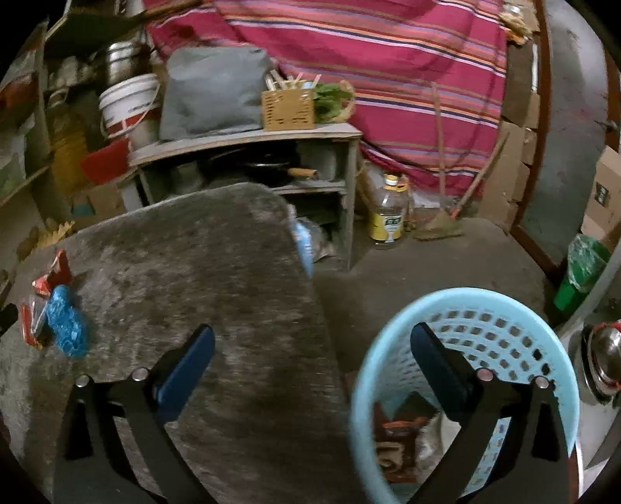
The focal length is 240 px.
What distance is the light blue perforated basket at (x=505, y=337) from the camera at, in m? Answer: ~0.201m
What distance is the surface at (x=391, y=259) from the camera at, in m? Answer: ~1.020m
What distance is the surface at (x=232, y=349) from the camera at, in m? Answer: ~0.178m
